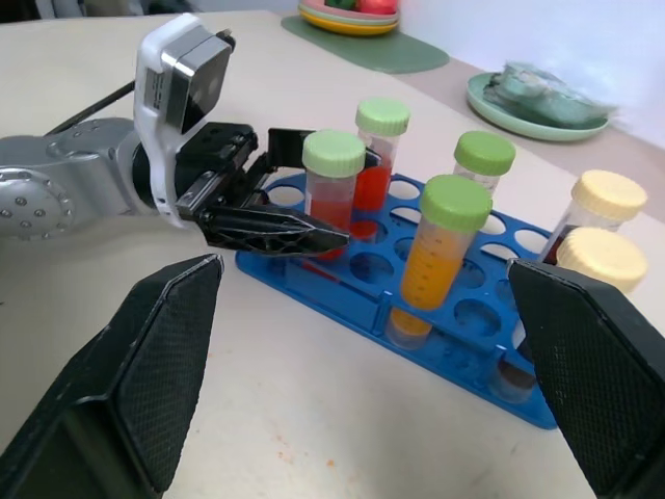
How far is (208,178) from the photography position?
9.06 inches

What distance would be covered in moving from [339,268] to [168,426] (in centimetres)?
19.4

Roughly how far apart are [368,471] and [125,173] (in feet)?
0.714

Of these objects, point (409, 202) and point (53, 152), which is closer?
point (53, 152)

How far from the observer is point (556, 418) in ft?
0.260

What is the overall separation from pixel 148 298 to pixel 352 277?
0.190 meters

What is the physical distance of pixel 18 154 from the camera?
0.234 m

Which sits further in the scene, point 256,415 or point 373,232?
point 373,232

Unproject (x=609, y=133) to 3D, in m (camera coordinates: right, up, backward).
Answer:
(0.389, 0.158, -0.570)

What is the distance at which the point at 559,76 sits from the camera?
61.7 cm

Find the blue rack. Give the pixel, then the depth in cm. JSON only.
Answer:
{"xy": [386, 311], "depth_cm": 25.3}

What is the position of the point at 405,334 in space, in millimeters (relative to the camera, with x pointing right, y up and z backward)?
(48, -55, -260)

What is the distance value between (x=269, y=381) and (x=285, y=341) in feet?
0.096

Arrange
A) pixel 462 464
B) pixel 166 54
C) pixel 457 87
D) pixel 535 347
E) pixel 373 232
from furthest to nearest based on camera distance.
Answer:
pixel 457 87 → pixel 373 232 → pixel 462 464 → pixel 166 54 → pixel 535 347

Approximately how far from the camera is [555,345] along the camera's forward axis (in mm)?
80

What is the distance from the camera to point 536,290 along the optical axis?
8.8 cm

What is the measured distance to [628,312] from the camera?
0.069 m

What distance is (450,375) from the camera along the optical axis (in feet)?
0.837
